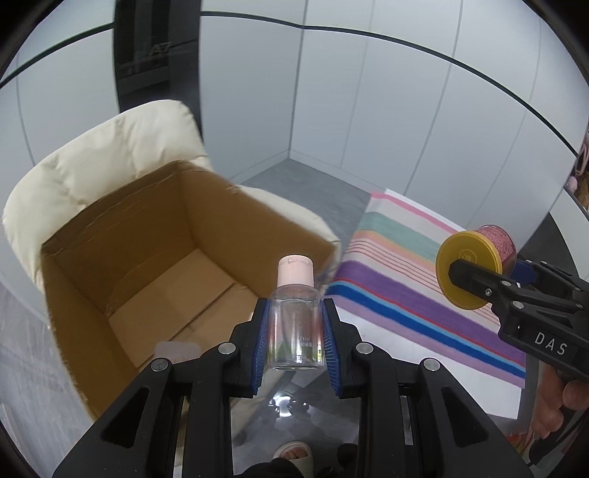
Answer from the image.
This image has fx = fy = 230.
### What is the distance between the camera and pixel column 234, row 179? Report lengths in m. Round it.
1.30 meters

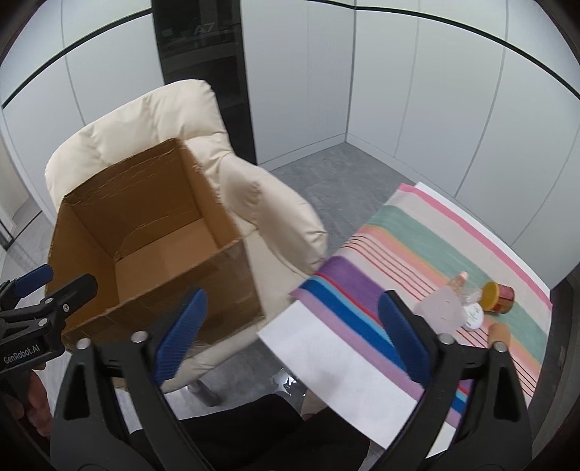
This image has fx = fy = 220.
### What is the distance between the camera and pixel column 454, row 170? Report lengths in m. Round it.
0.96 meters

